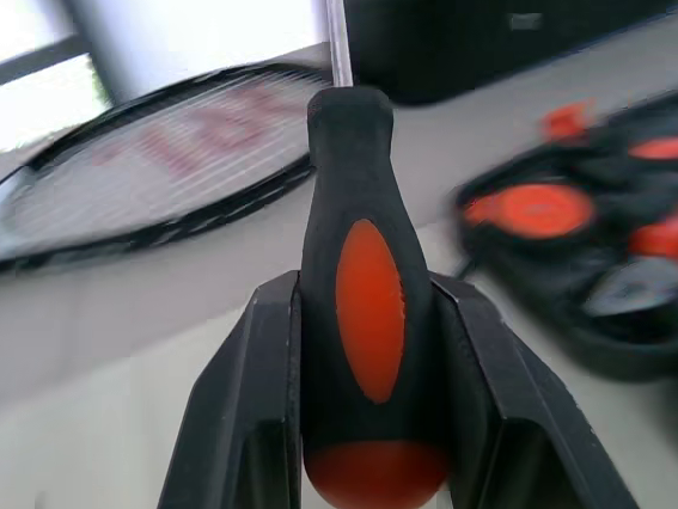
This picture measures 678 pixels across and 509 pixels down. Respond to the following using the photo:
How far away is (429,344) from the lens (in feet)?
0.239

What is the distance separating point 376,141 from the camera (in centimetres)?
9.6

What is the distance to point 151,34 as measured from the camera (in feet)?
2.524

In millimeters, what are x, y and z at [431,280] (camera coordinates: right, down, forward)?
(17, 5, 87)

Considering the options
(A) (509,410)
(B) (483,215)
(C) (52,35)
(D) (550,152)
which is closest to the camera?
(A) (509,410)

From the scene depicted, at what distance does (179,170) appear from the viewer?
41.6 centimetres

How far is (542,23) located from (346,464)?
0.462 m

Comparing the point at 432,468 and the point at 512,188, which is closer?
the point at 432,468

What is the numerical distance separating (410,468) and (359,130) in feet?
0.209

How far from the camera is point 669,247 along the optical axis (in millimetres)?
232

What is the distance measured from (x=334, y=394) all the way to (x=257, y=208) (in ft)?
0.925

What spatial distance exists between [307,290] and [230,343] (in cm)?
1.6

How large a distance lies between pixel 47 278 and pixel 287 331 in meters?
0.335

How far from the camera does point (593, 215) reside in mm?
254

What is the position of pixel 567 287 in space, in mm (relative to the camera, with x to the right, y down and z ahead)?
(108, 16, 227)

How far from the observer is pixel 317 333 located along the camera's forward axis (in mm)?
73

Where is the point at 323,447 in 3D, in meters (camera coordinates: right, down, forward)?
(-0.002, 0.028, 0.069)

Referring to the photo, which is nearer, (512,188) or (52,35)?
(512,188)

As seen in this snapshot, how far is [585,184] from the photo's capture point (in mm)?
281

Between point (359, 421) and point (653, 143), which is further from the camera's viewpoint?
point (653, 143)

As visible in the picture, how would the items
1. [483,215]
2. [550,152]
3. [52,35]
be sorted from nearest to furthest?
[483,215]
[550,152]
[52,35]

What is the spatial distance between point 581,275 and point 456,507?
0.193m

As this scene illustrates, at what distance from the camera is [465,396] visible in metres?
0.064
